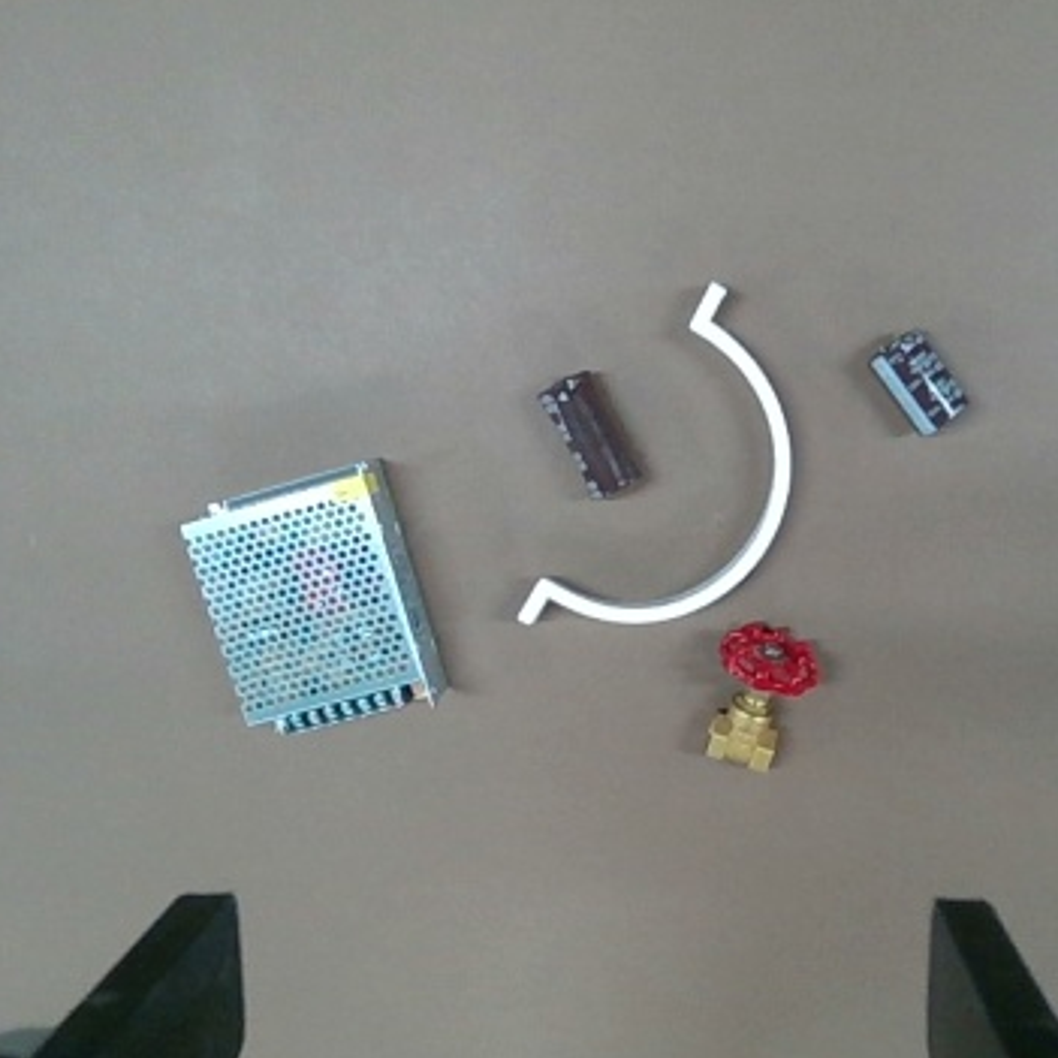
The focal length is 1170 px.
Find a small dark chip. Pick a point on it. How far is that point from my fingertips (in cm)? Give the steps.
Where the fingertips would meet: at (584, 964), depth ≈ 16.4 cm
Small dark chip: at (577, 405), depth ≈ 58.4 cm
Ahead = object depth - fingertip depth = 58.4 - 16.4 = 42.0 cm
Right of the fingertips ≈ -3.0 cm
Down from the fingertips ≈ -12.0 cm
Straight-line distance = √(ahead² + right² + down²) = √(42.0² + (-3.0)² + (-12.0)²) = 43.8 cm
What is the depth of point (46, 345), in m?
0.61
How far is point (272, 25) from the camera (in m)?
0.59
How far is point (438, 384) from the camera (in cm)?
60.9
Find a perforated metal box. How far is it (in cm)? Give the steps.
Position in the image: (302, 568)
Edges: (278, 487), (348, 718)
Apparent size = √((348 - 278)² + (718 - 487)²) = 241 px
Physical size ≈ 12.4 cm
Depth = focal length · physical size / apparent size = 1170 · 12.4 / 241 = 60.2 cm
